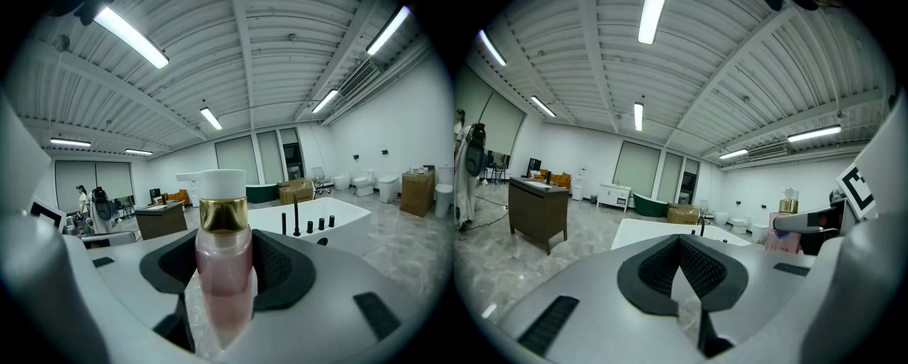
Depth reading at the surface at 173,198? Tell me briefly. That's 4.67 meters.
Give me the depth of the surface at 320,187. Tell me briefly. 3.10 meters from the camera.
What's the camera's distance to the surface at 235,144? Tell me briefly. 4.21 meters.
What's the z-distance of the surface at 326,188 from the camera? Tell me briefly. Roughly 3.13 meters.
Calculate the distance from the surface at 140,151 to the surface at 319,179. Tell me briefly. Roughly 6.47 meters.
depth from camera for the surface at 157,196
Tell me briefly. Depth: 4.89 meters.
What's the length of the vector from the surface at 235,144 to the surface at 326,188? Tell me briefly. I get 3.92 meters.
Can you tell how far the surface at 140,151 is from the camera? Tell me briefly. 3.33 meters, roughly.
